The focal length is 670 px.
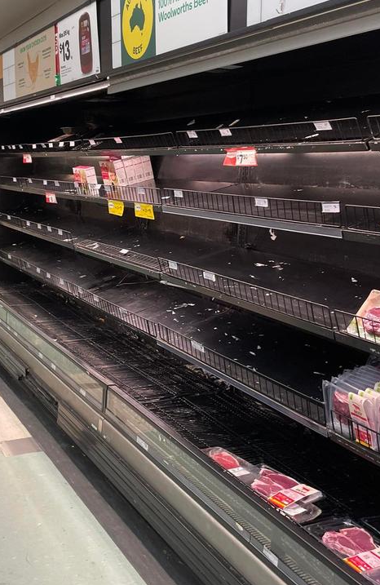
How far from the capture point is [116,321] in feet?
15.0

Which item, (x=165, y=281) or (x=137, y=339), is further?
(x=137, y=339)

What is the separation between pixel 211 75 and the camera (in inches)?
135

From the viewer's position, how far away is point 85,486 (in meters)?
3.27

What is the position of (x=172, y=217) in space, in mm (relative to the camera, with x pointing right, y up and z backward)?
(-114, 486, -4302)

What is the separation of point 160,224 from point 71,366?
119 centimetres

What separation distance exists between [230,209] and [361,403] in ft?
4.31

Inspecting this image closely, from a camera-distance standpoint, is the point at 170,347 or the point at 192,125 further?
the point at 192,125

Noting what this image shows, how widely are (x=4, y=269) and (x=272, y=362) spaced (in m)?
4.12

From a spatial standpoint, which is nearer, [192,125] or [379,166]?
[379,166]

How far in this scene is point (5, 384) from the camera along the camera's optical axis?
4.82 meters

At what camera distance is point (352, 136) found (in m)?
2.38

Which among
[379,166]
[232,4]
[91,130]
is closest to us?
[232,4]

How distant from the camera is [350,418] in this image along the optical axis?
217 centimetres

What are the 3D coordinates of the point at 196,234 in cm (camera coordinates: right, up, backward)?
(4, 35, -404)

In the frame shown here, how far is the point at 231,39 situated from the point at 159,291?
211 cm

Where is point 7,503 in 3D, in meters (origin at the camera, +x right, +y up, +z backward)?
(-0.84, -0.97, -3.10)

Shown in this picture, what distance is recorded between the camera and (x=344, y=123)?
239cm

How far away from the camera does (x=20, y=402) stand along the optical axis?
14.6ft

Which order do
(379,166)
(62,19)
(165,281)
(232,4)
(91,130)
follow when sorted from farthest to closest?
(91,130) > (62,19) > (165,281) > (379,166) > (232,4)

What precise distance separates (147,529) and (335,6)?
2.17 metres

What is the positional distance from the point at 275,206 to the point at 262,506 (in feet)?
4.28

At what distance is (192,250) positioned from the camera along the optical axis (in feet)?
12.3
